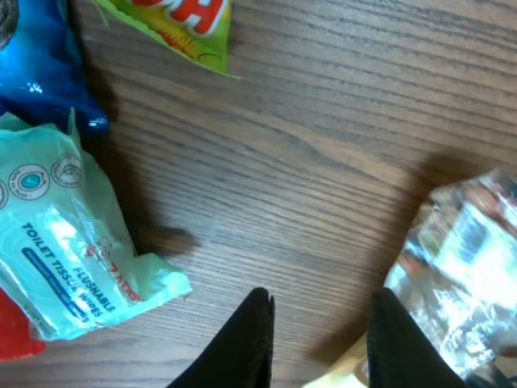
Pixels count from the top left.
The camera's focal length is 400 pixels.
If the gripper slid straight sideways into the Oreo pack at <1, 40>, which side of the Oreo pack at <1, 40>, as the camera sees it, would not take the hit, left or right? left
Which side of the photo, bottom or top, should a crop start from so that the Oreo pack at <1, 40> disappears before the teal wipes pack at <20, 188>? top
If you rotated this photo by 180 degrees, would the teal wipes pack at <20, 188> be the higher of the two, compared with the Oreo pack at <1, 40>? yes
